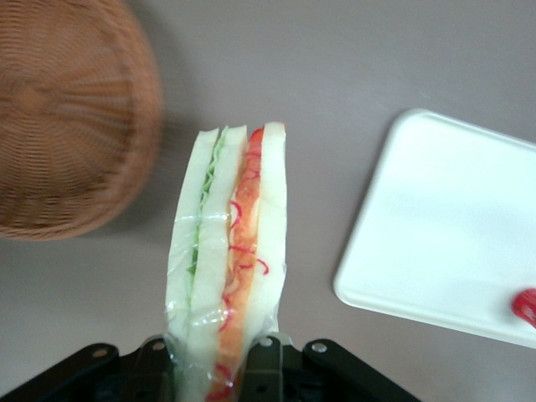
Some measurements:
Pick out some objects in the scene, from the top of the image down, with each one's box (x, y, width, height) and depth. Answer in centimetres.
brown wicker basket: [0, 0, 162, 240]; 34.8 cm
white tray: [334, 110, 202, 238]; 42.3 cm
red object: [228, 245, 27, 10]; 12.9 cm

